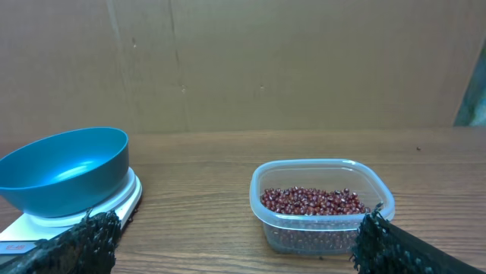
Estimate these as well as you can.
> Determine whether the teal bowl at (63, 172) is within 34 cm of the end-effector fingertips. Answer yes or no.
no
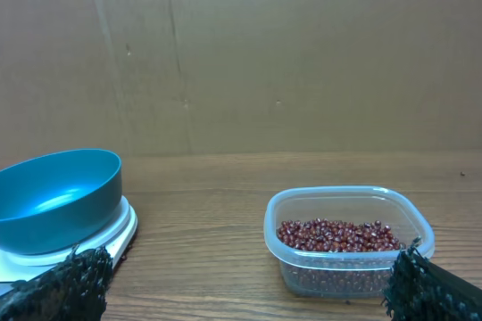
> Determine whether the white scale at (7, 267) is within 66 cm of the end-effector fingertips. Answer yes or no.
yes
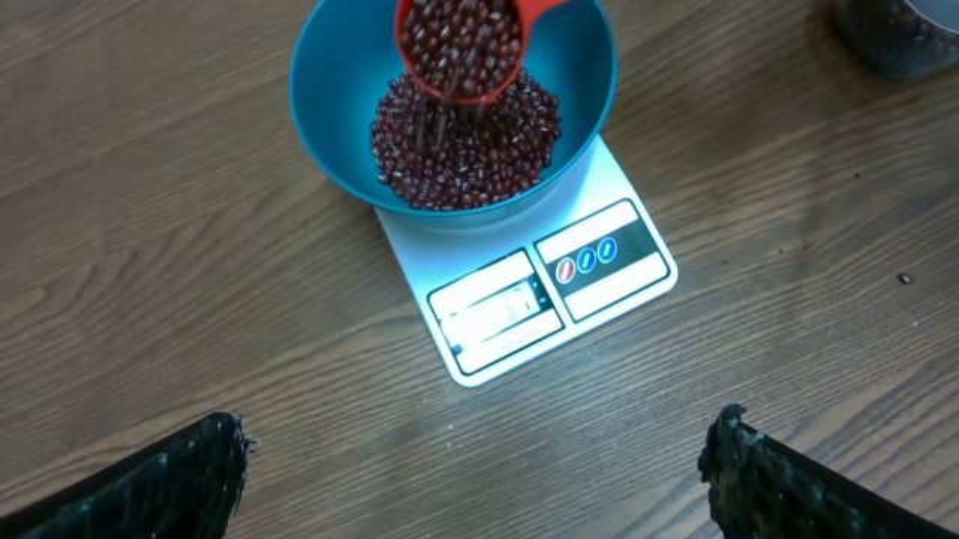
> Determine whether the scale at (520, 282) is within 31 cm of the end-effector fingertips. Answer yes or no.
yes
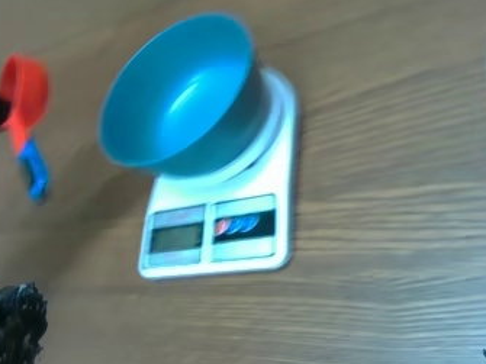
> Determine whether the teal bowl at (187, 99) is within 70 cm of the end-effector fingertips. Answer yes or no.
yes
